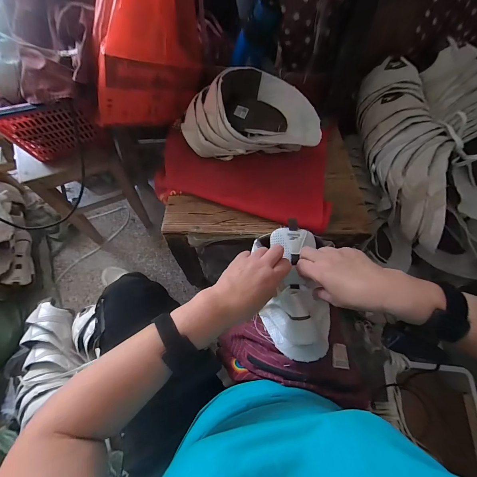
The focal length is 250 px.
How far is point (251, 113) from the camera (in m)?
0.45
